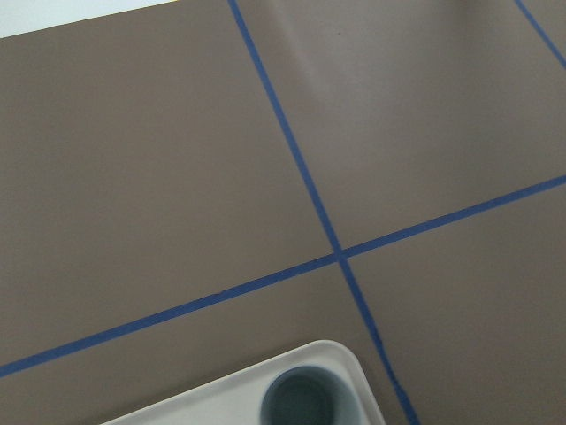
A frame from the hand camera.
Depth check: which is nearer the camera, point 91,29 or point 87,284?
Point 87,284 is closer.
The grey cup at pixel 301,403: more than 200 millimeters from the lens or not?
Yes
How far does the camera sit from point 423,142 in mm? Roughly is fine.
About 493 millimeters.
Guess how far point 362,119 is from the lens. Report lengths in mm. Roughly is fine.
Around 500 millimeters.
